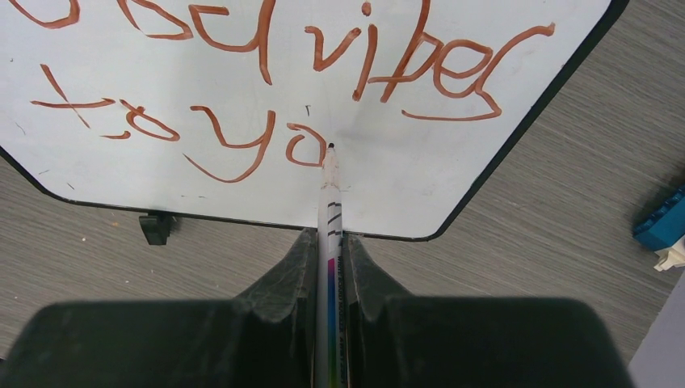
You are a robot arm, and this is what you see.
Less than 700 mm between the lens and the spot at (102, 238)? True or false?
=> true
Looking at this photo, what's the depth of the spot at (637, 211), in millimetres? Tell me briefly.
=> 315 mm.
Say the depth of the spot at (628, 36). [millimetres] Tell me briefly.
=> 293 mm.
